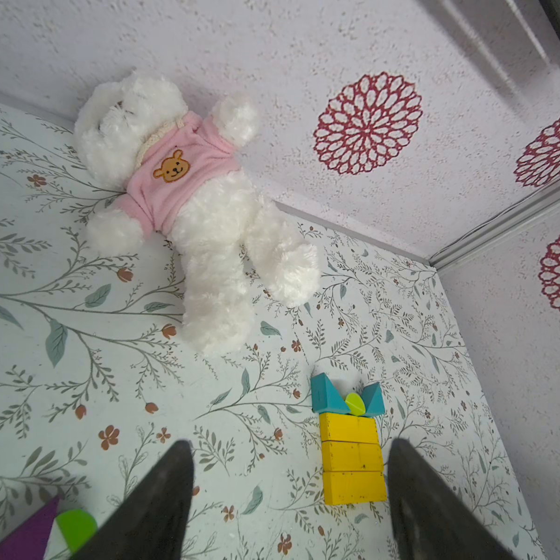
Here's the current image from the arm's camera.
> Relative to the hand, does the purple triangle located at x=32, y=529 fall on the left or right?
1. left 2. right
1.
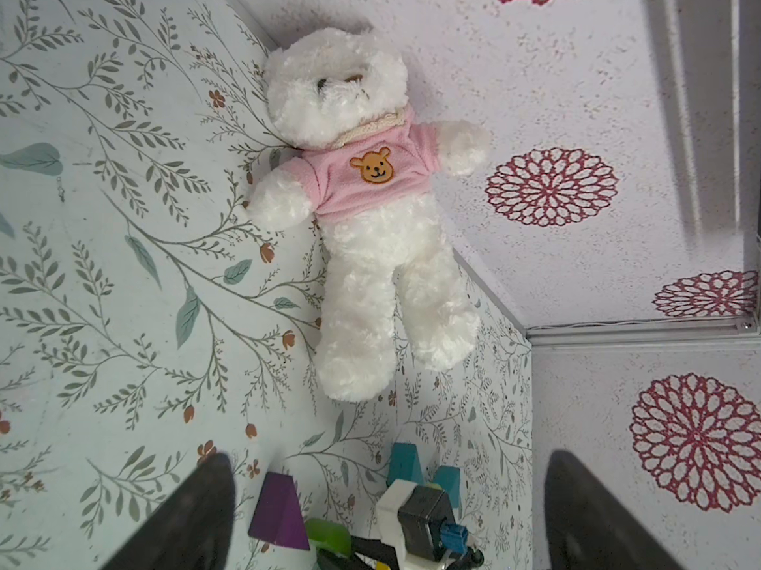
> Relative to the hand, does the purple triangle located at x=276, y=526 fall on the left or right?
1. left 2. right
1.
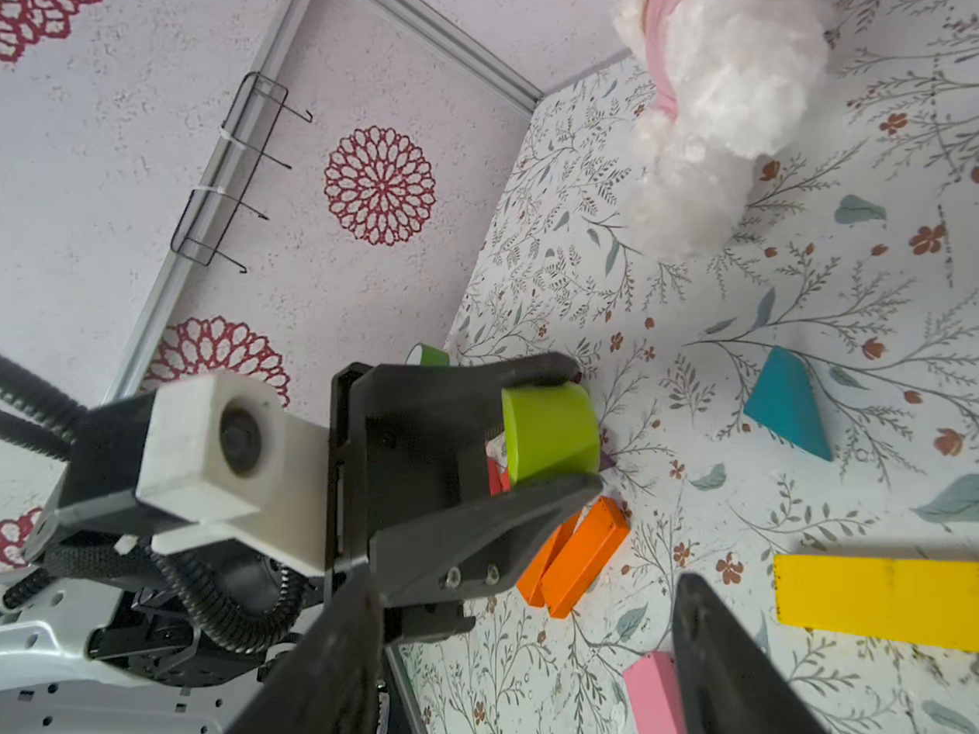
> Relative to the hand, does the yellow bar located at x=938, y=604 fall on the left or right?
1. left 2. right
2.
